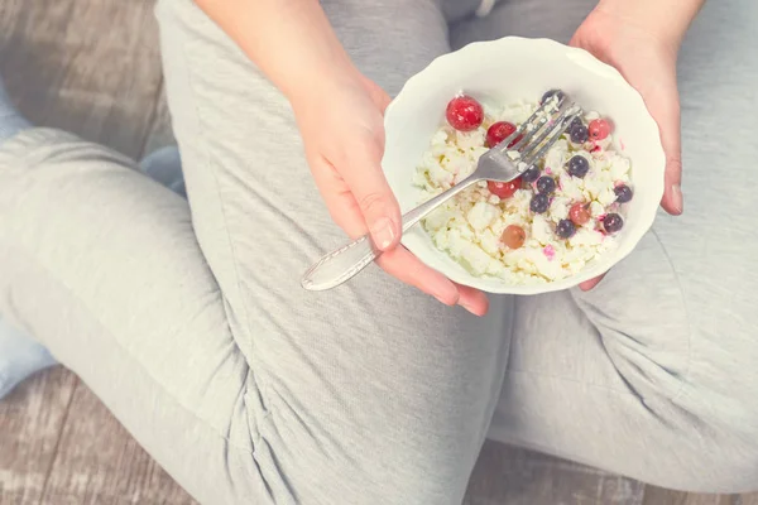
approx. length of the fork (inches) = 7.5
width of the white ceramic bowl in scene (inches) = 6.5
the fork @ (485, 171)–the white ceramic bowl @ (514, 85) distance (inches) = 2.8
